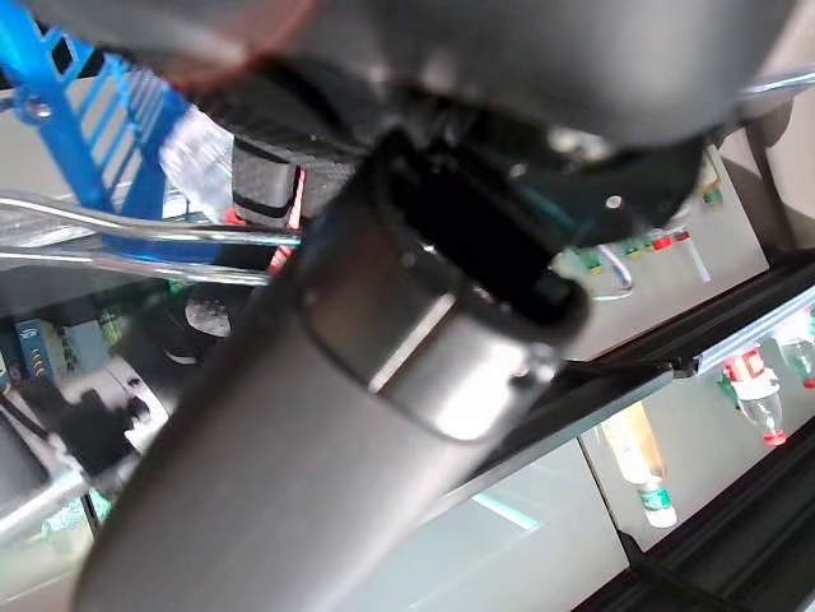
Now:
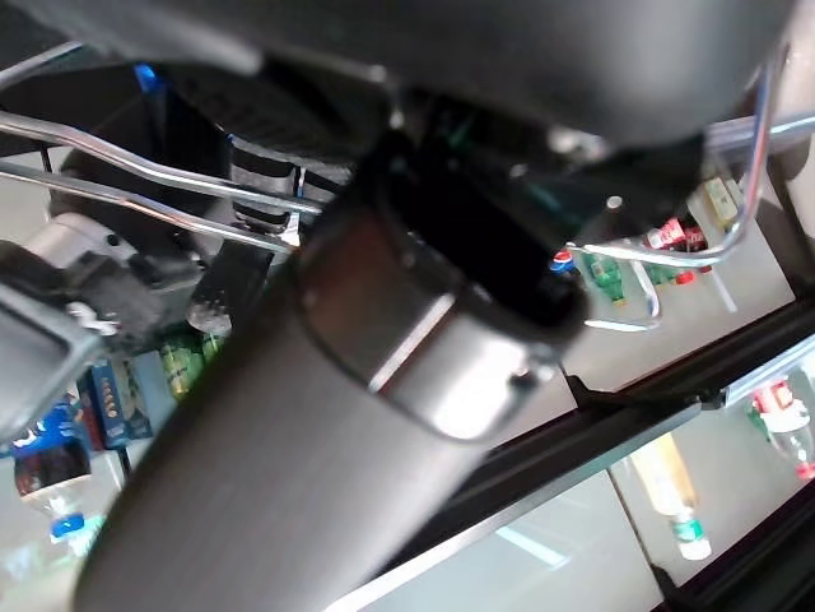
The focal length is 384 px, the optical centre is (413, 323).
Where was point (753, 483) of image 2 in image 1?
[720, 450]
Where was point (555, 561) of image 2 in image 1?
[529, 526]
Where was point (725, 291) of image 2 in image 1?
[699, 260]
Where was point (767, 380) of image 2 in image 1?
[739, 348]
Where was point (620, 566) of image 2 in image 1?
[588, 532]
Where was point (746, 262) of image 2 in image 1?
[723, 230]
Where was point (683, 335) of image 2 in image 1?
[657, 304]
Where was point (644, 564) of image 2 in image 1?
[612, 530]
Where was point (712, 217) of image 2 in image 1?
hidden
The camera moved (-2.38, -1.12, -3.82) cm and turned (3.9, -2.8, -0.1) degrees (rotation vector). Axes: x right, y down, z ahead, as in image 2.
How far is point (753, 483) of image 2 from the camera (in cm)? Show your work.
Match in image 1: (720, 450)
Lens distortion: small
Without the rotation = (720, 450) rotated by (-3.9, 2.8, 0.1) degrees = (761, 486)
Disparity in x = 761 - 753 = 8 px, too small to triangulate
Estimated depth ≈ 81.8 cm
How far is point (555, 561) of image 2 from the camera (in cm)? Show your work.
Match in image 1: (529, 526)
Lens distortion: small
Without the rotation = (529, 526) rotated by (-3.9, 2.8, 0.1) degrees = (555, 565)
Disparity in y = 565 - 561 = 4 px, too small to triangulate
Estimated depth ≈ 73.9 cm
